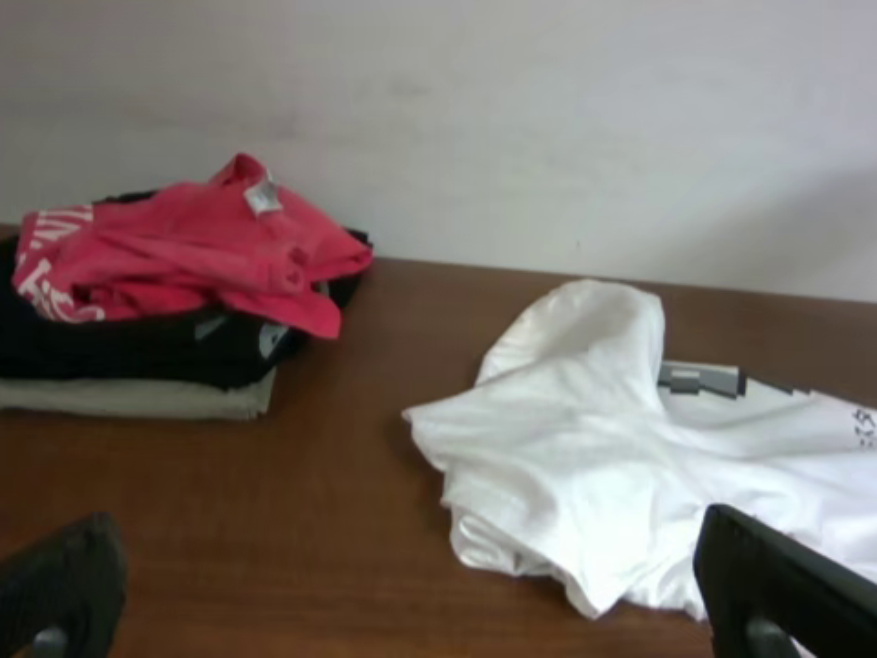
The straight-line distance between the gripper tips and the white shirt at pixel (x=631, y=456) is 256 mm.
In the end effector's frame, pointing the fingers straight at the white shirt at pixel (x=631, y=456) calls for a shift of 117 mm to the right and 129 mm down.
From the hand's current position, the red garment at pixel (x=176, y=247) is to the left.
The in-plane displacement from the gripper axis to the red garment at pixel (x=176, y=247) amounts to 162 mm to the left and 54 mm down.
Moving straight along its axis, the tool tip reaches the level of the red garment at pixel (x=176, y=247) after 316 mm.
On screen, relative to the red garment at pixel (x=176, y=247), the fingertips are lower.
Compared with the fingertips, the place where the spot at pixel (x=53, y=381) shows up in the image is higher.
